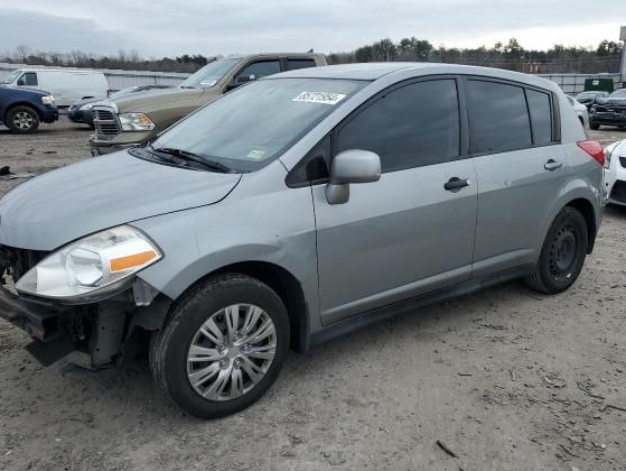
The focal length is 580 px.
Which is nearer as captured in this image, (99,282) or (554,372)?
(99,282)

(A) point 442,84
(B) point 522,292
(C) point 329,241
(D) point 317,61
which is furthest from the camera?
(D) point 317,61

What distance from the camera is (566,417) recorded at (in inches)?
119

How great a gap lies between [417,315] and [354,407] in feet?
4.43

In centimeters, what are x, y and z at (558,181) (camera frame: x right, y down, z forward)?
(184, -41, 436)

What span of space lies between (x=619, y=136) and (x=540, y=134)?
1607 cm

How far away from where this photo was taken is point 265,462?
266 cm

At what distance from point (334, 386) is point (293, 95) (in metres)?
1.78

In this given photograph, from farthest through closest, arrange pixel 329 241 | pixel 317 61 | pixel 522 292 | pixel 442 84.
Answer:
pixel 317 61, pixel 522 292, pixel 442 84, pixel 329 241

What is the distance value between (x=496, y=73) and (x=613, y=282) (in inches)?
86.7

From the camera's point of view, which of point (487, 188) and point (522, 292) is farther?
point (522, 292)

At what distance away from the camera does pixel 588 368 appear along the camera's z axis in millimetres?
3548

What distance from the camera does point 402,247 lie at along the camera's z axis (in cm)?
346

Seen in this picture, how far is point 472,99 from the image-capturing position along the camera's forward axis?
3.91 m

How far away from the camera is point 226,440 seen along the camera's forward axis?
2.82 meters

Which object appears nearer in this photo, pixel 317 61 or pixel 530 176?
pixel 530 176

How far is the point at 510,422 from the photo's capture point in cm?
298

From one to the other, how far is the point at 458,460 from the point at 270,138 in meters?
1.93

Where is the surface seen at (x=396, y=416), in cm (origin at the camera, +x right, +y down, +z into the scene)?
(44, 94, 302)

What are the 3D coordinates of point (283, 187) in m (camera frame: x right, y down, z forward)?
(-0.15, -0.25, 3.02)

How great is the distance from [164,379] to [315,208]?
1141 mm

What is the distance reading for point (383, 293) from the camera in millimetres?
3477

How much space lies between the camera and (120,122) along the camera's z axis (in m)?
7.62
